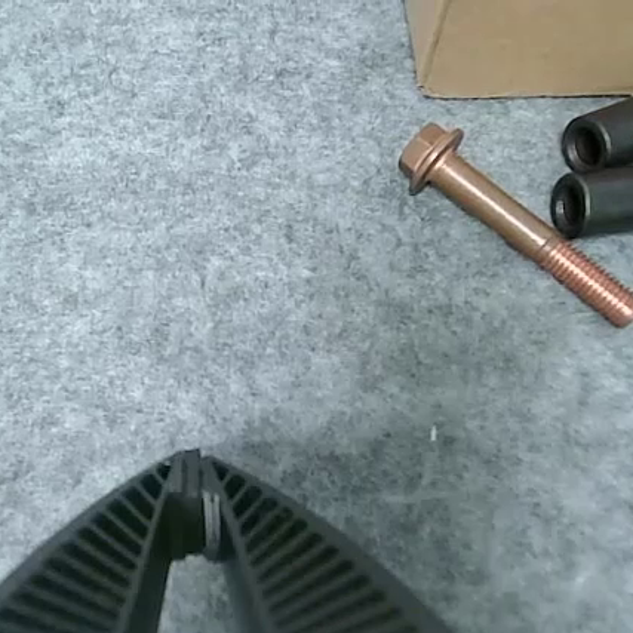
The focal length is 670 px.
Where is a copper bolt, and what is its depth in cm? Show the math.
Location: (430, 162)
Edges: (412, 139), (591, 306)
Size in pixels = √((591 - 412)² + (306 - 139)²) = 245 px
Actual size ≈ 6.6 cm
Depth = focal length × actual size / size in pixels = 670 × 6.6 / 245 = 18.0 cm
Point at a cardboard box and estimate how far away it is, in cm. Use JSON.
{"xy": [476, 48], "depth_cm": 18.9}
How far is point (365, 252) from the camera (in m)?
0.186
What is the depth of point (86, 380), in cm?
17.1
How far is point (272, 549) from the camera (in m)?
0.102
